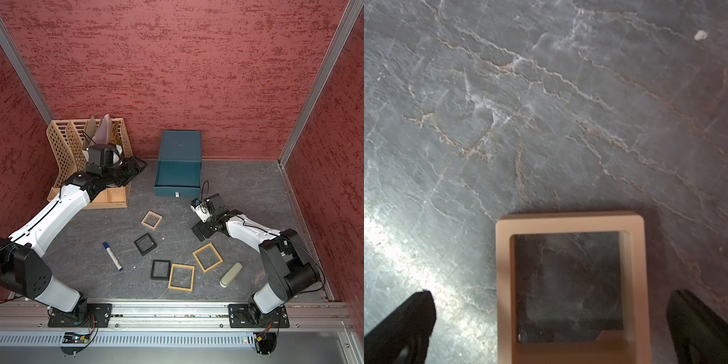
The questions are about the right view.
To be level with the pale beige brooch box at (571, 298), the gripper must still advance 27 millimeters.
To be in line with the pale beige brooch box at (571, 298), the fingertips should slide 12 millimeters to the right.
